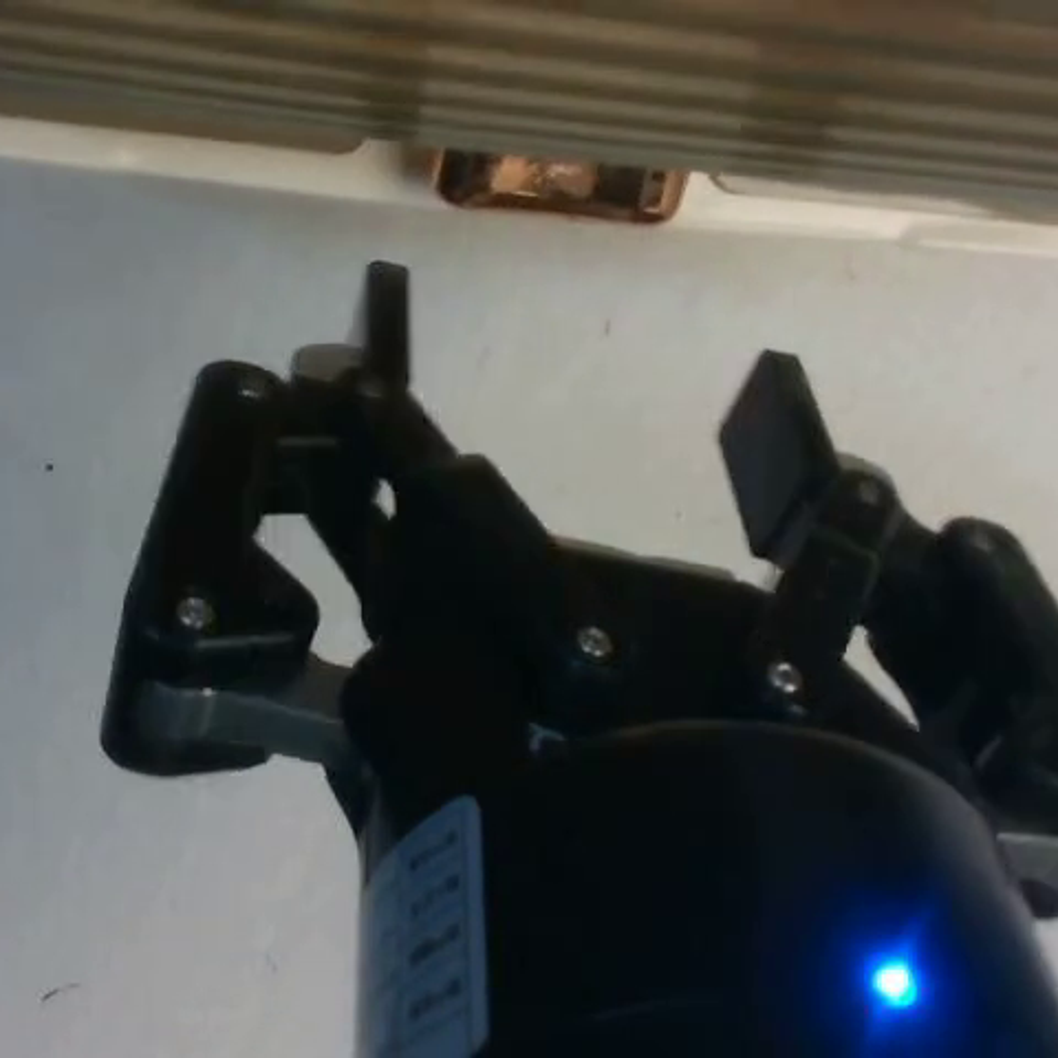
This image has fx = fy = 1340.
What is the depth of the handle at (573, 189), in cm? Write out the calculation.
Physical size ≈ 7.1 cm
Endpoints: (432, 176), (680, 199)
Size in the image = √((680 - 432)² + (199 - 176)²) = 249 px
Depth = focal length × physical size / size in the image = 1340 × 7.1 / 249 = 38.2 cm
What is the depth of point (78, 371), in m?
0.393
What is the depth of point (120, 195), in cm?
37.2
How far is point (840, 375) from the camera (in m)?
0.424
